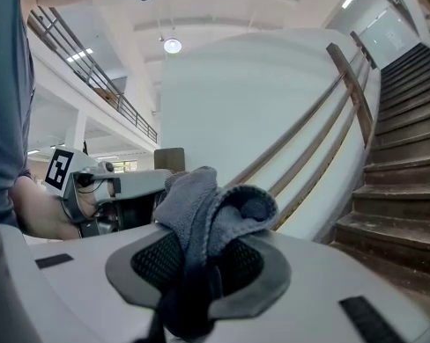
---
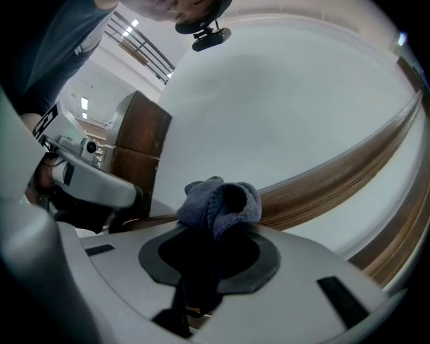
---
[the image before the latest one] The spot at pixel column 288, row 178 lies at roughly 756 mm from the camera.
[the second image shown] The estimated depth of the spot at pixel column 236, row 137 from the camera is 216 mm.
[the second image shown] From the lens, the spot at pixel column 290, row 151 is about 164 mm away.
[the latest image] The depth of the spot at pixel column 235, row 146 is 214 mm.
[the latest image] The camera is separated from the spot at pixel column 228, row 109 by 238 mm.
